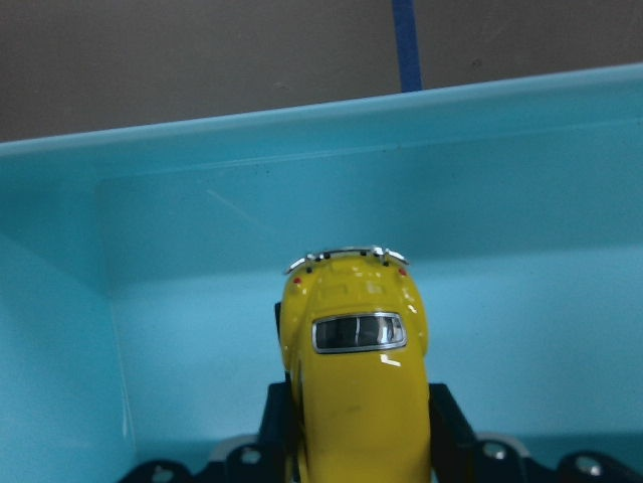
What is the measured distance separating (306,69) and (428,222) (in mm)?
99

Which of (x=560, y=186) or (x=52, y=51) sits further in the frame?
(x=52, y=51)

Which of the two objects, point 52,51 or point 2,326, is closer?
point 2,326

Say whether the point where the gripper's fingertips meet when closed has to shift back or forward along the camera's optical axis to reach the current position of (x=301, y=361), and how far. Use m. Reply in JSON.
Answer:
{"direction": "back", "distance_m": 0.025}

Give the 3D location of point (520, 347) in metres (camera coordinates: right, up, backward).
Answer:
(0.102, -0.055, -0.241)

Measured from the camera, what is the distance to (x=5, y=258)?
20.4 cm

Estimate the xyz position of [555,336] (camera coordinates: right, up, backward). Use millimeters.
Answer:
(118, -48, -238)

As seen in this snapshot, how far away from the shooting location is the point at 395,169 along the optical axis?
9.23 inches

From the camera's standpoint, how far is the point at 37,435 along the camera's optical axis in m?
0.217

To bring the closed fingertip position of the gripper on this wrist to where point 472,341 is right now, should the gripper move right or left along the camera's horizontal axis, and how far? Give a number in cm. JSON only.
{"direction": "right", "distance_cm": 6.6}

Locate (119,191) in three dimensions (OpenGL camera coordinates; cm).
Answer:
(-11.2, 2.7, -25.6)

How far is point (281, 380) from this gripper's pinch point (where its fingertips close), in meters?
0.109

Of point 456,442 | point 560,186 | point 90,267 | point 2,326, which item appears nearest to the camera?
point 456,442

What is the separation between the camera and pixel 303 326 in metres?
0.137

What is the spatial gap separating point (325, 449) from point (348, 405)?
0.045 feet

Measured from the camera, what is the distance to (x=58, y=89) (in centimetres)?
25.9

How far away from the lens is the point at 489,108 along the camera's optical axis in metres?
0.163

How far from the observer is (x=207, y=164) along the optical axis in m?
0.247

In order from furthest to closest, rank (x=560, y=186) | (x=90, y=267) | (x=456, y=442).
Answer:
(x=90, y=267)
(x=560, y=186)
(x=456, y=442)

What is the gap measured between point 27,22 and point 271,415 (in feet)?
0.844

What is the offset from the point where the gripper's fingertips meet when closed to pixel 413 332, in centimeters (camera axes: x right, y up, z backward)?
(1.4, 3.1, 2.4)

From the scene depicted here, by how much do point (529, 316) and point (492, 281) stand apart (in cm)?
2.6

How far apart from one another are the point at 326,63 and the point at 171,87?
0.084 m

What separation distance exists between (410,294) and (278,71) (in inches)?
5.89

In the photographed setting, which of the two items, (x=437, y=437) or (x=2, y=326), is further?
(x=2, y=326)

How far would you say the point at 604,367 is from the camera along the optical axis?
237 millimetres

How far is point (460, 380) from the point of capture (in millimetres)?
248
